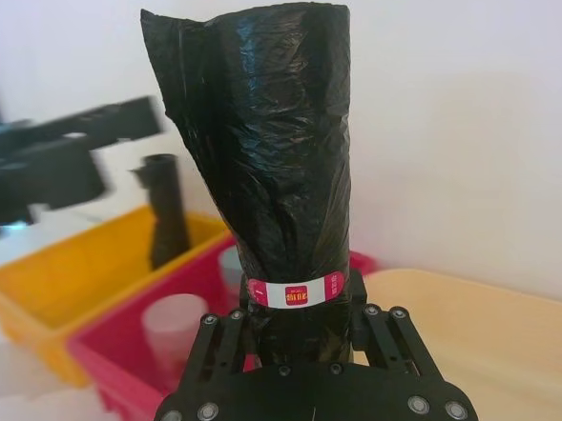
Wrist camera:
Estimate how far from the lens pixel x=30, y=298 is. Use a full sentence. From the viewpoint of this photo, pixel x=30, y=298 is 44.2cm away.
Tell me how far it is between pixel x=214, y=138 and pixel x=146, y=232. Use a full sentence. The distance separating pixel x=214, y=138 and pixel x=146, y=232 is roughly 48.5cm.
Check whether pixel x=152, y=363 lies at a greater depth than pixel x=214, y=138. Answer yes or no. Yes
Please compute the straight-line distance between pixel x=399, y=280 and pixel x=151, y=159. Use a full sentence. A straight line from pixel x=399, y=280 to pixel x=151, y=159 would be 30.5cm long.
